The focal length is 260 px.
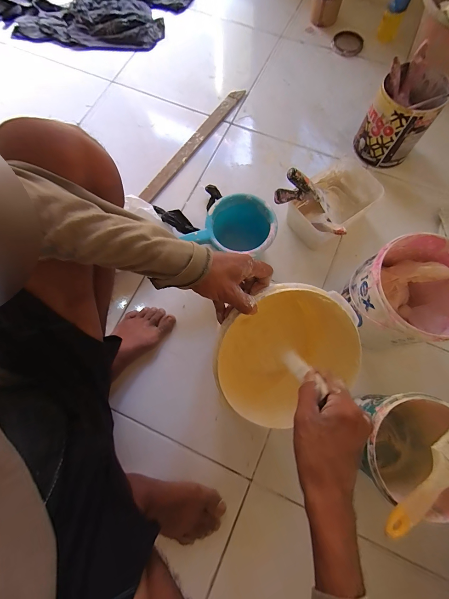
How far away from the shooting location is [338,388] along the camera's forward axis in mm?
263

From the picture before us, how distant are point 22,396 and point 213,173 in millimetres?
646

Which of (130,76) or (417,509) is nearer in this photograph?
(417,509)

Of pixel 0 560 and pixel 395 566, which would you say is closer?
pixel 0 560

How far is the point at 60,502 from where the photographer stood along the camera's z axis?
0.914 ft

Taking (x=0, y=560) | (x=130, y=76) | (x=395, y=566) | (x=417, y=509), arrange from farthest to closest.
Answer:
(x=130, y=76) → (x=395, y=566) → (x=417, y=509) → (x=0, y=560)

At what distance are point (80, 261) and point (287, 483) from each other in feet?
1.708

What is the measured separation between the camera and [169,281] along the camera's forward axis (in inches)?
11.21

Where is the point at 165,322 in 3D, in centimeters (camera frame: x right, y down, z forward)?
(-13.1, 5.1, 58.2)

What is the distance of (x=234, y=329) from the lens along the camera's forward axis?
517mm

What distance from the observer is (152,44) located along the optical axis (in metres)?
0.857

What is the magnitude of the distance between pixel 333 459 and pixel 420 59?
83.3cm

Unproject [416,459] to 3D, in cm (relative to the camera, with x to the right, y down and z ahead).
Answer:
(36.7, 30.6, 47.4)

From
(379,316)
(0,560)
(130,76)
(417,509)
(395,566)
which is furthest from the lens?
(130,76)

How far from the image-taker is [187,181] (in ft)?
2.305

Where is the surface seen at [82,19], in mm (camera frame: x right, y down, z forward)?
(-460, -907, 858)

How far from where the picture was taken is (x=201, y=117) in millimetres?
751

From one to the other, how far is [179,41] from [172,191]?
1.959ft

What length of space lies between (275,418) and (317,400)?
0.461ft

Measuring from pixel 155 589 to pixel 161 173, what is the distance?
0.785 metres

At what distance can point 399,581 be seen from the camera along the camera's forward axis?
0.541m

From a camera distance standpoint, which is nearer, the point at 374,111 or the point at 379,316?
the point at 379,316

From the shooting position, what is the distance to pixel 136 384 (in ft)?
1.853
